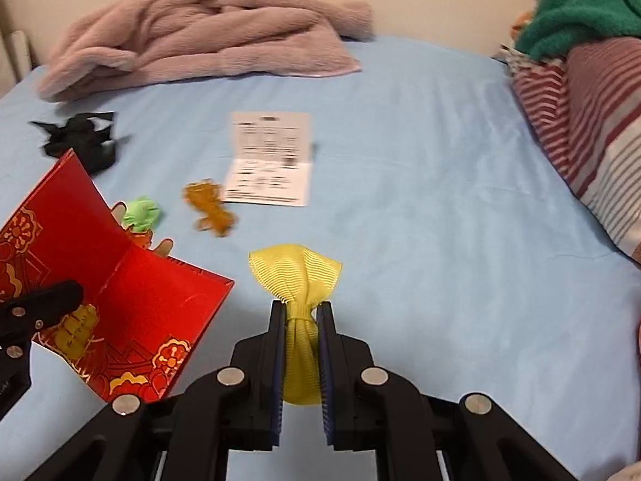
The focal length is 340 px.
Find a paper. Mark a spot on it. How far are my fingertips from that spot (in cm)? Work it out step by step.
Where the fingertips would meet: at (303, 321), depth: about 12.9 cm
Paper: at (271, 165), depth: about 37.1 cm
Forward = object depth - fingertip depth = 37.1 - 12.9 = 24.2 cm
Right of the fingertips: about -3.3 cm
Down from the fingertips: about -10.6 cm
Distance = sqrt(forward^2 + right^2 + down^2) = sqrt(24.2^2 + (-3.3)^2 + (-10.6)^2) = 26.6 cm
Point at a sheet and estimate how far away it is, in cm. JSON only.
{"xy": [481, 277], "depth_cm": 27.5}
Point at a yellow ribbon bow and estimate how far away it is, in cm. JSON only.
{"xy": [301, 277], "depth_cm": 11.7}
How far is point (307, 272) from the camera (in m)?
0.119
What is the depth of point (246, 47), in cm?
48.1
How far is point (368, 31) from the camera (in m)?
0.574
